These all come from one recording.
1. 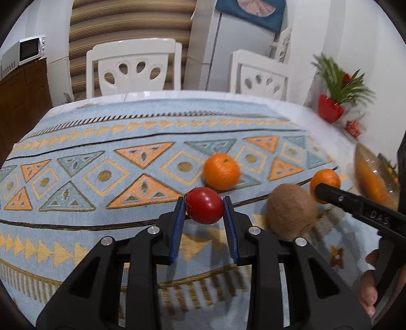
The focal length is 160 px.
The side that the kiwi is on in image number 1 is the right.
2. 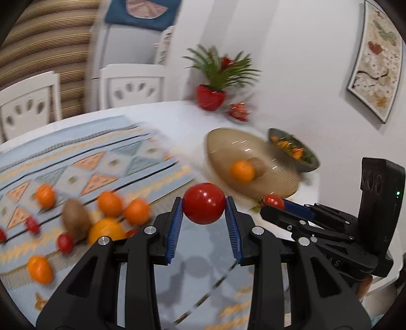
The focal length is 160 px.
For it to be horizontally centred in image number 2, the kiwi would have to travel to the right.
